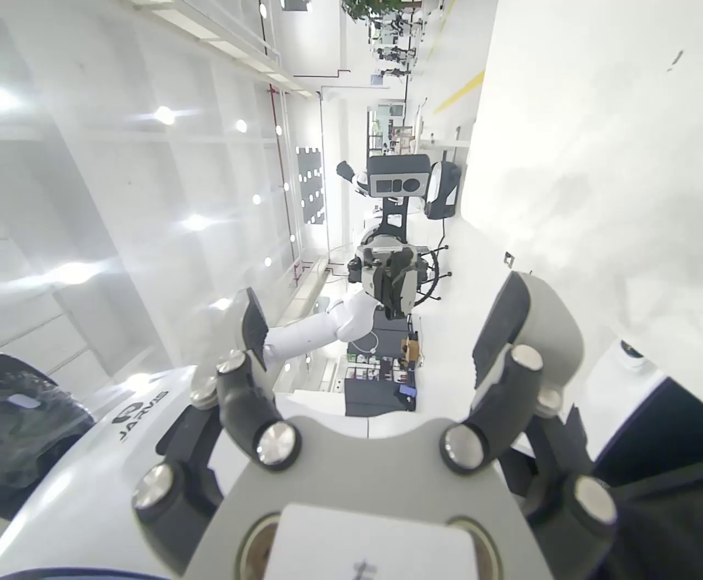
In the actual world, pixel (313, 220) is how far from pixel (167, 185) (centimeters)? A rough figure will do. 397 cm
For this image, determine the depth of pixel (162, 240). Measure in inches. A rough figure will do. 167 in
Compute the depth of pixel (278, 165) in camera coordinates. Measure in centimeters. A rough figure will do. 713 cm
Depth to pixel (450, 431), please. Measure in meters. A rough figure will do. 0.06 m
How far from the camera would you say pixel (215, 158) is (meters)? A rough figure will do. 5.19 m
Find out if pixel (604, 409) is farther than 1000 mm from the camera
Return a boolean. false
